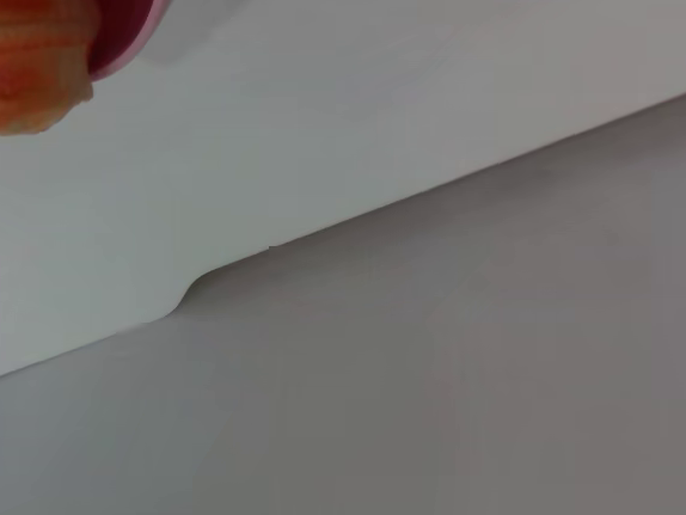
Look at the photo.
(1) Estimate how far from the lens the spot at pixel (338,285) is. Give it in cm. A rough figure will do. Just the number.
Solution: 44
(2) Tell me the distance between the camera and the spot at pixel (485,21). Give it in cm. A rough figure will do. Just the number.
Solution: 34
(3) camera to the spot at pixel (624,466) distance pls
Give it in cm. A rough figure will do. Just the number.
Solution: 29
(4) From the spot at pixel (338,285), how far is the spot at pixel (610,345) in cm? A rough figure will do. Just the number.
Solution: 17
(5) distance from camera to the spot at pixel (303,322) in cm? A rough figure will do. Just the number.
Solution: 44
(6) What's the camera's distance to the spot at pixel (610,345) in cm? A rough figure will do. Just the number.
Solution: 32
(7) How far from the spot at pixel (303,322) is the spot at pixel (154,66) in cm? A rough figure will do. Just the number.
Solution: 17
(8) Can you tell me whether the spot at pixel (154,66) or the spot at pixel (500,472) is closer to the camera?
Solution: spot at pixel (500,472)
